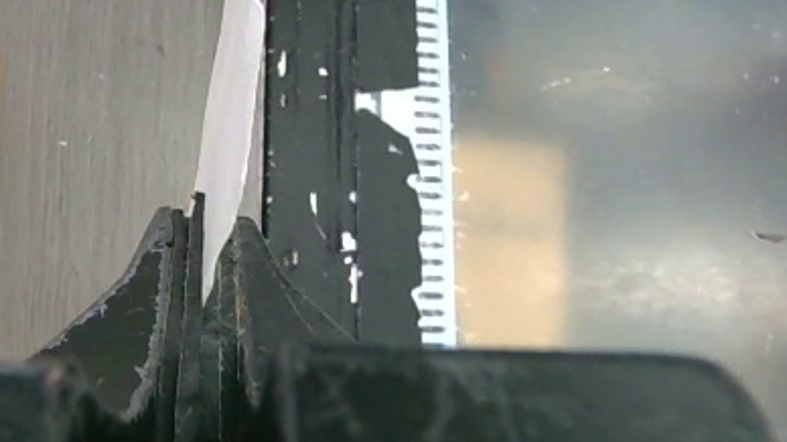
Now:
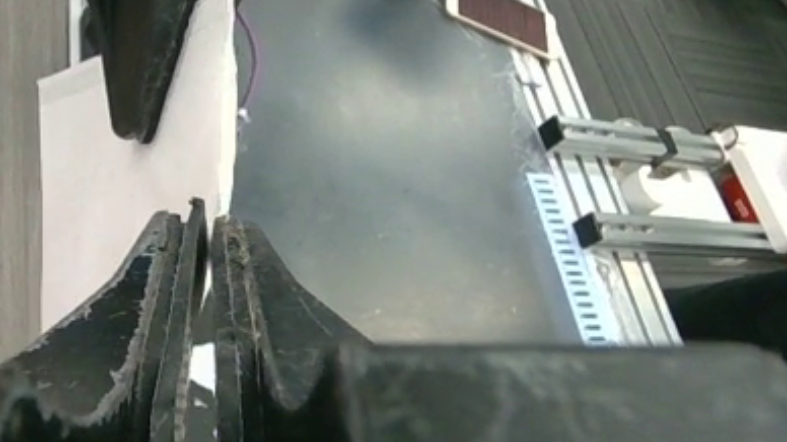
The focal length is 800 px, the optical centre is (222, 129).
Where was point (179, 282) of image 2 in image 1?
on the gripper
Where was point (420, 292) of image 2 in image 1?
[662, 51]
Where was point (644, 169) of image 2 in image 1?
out of view
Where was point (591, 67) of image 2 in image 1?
out of view
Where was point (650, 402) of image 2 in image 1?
on the gripper
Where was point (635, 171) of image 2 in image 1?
out of view
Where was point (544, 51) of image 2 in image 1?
out of view
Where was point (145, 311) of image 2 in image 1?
on the gripper
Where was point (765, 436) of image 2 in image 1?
on the gripper
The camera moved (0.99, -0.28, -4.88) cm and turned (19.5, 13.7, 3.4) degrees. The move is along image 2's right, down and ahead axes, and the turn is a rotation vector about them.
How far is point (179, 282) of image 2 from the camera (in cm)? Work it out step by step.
Match in image 1: it moves with the camera, so can't triangulate
Depth by eye: about 11.4 cm
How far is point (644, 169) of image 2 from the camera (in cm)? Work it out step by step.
Match in image 1: out of view, so can't triangulate
Depth by eye: about 86.6 cm
